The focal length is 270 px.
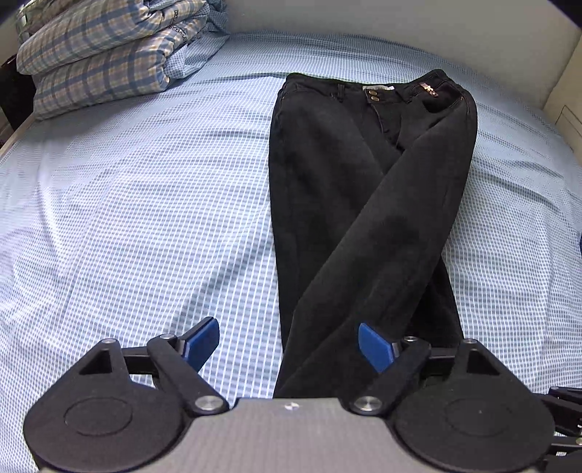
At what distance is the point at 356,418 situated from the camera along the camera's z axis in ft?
0.176

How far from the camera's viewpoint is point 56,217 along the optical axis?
1.071ft

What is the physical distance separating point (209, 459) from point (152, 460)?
1.2cm

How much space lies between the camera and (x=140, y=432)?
43 millimetres

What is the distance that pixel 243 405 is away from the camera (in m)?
0.059

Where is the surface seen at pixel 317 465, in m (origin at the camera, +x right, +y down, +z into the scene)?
(0.005, 0.039, 0.039)

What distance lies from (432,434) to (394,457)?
1.1cm

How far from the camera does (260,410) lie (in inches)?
2.26

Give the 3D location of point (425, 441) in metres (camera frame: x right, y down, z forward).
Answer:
(0.028, 0.039, 0.042)

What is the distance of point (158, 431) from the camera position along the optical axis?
0.147ft

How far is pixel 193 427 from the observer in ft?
0.161

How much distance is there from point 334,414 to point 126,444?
1.87 inches

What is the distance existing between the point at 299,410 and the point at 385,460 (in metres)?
0.025

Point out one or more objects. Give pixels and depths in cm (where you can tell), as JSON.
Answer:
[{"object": "plaid quilt", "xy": [99, 58], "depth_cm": 41.8}, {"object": "black jeans", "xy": [364, 189]}, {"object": "checked sheet", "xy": [146, 203]}]

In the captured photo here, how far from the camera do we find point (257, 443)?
4.6 cm
